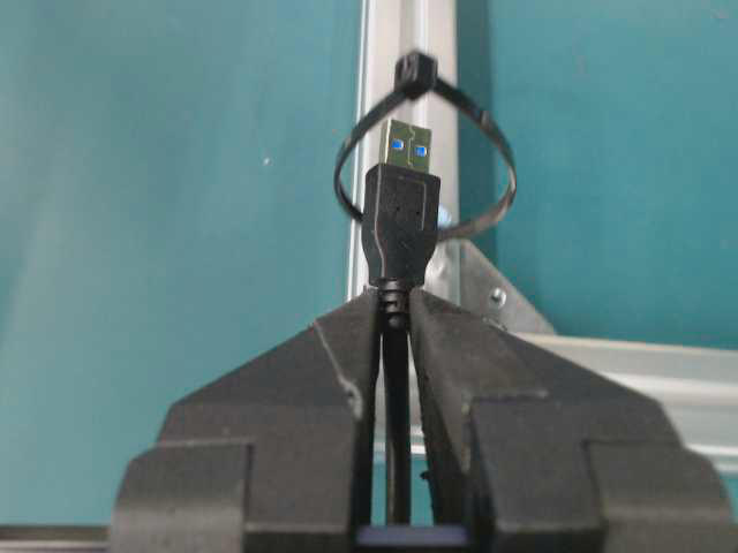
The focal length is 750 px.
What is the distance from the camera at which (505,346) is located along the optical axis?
10.5cm

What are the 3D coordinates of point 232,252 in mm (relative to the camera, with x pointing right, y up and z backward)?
(-42, 11, -237)

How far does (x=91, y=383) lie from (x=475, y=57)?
0.591 feet

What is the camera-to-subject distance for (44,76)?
256mm

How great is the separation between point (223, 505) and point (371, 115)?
12.1 cm

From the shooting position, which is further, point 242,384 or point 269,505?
point 242,384

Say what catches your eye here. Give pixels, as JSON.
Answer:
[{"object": "wire", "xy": [400, 225]}]

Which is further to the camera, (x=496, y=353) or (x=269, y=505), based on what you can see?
(x=496, y=353)

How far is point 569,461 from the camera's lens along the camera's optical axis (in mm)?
72

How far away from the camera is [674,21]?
30.5 centimetres

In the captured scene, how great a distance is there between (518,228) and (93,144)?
144mm

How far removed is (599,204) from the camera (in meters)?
0.263

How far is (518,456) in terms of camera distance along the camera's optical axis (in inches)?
2.86

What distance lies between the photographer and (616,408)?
0.257ft

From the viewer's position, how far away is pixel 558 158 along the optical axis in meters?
0.269

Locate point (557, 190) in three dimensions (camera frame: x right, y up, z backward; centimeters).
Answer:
(6.8, 3.4, -26.3)

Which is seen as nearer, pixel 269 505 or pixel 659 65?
pixel 269 505

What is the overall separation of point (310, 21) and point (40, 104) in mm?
101
